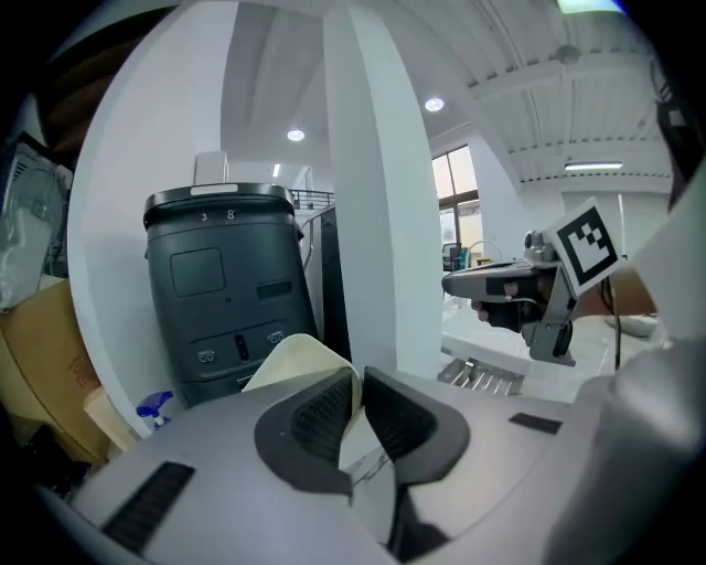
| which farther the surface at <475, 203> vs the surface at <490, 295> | The surface at <475, 203>. |
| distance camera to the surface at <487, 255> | 3.14 meters. |
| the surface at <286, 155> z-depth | 4.30 meters. |
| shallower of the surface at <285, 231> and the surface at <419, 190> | The surface at <419, 190>. |
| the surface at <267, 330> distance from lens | 0.50 meters. |
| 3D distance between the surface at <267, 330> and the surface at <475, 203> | 5.52 meters. |
